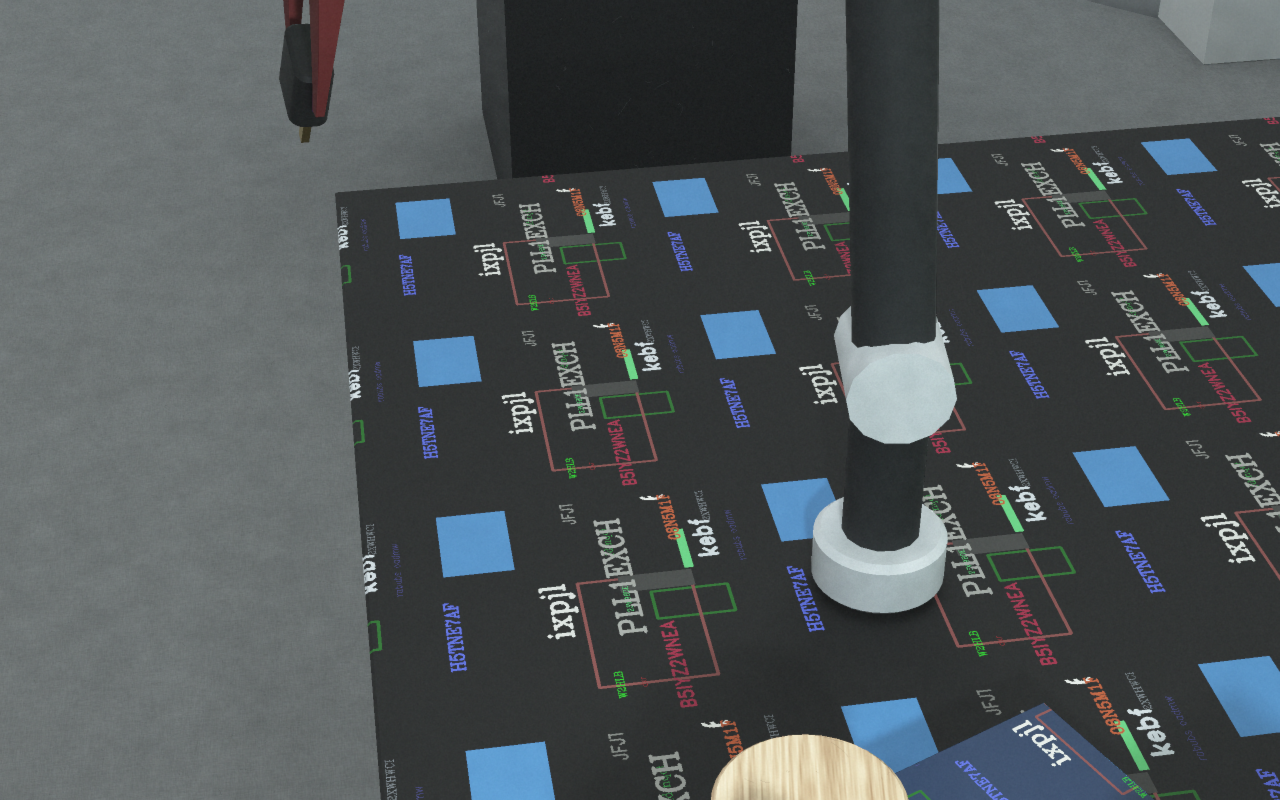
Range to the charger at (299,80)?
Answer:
921 mm.
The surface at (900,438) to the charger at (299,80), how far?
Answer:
360 mm.
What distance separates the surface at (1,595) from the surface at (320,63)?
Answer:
1826 mm.
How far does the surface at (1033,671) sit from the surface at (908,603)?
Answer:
79 mm.
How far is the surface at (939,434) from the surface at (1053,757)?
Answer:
358 mm.
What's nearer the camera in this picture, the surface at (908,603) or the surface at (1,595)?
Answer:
The surface at (908,603).
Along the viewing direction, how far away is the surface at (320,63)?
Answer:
897 mm.
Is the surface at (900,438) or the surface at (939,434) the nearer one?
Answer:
The surface at (900,438).
